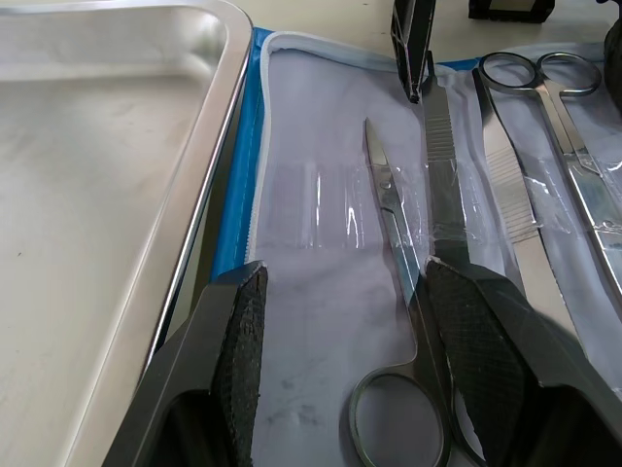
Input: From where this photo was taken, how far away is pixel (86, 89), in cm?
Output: Approximately 18.4 cm
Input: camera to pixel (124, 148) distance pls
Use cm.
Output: Approximately 16.0 cm
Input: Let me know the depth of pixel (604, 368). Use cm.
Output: Approximately 9.1 cm
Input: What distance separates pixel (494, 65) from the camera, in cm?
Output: Approximately 16.4 cm
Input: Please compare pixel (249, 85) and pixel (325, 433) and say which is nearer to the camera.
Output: Pixel (325, 433)
